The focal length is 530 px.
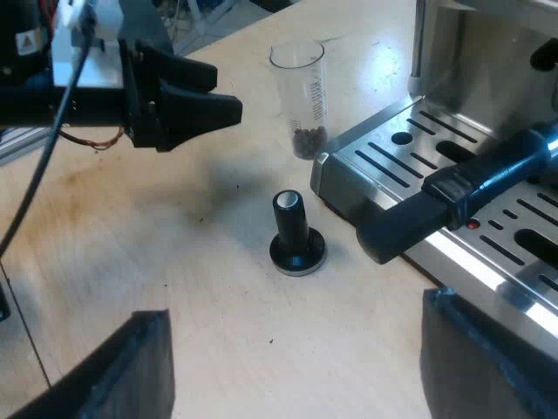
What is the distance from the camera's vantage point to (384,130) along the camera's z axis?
49.1 cm

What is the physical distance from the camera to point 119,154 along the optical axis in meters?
0.62

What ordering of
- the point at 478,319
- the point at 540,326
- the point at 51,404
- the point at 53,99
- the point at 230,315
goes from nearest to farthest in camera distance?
the point at 51,404 → the point at 478,319 → the point at 540,326 → the point at 53,99 → the point at 230,315

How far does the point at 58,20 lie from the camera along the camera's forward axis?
1.248 feet

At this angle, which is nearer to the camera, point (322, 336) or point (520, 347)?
point (520, 347)

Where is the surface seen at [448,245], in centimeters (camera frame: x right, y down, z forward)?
(11.9, 1.9, 39.3)

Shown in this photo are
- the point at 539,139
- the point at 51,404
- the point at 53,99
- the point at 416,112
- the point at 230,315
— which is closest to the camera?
the point at 51,404

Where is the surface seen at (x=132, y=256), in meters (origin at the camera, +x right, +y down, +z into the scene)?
(-0.147, 0.035, 0.510)

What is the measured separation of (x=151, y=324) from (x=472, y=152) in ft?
1.32

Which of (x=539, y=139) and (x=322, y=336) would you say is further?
(x=322, y=336)

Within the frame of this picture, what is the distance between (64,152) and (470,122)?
18.14 inches

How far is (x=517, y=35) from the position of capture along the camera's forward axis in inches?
15.57

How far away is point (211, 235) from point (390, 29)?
408 millimetres

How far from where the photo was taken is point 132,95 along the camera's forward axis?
39.8 centimetres

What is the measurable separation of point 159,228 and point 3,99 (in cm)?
19.0

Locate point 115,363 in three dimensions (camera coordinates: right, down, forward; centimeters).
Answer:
(-2.8, 2.4, 8.8)

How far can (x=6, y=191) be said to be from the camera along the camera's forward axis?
60.7 cm

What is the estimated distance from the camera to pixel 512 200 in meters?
0.41

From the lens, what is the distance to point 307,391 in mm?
390

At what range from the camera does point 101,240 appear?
0.53 meters

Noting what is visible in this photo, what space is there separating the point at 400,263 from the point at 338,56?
35.2cm

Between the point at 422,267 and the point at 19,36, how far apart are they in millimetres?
351

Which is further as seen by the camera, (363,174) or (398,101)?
(398,101)
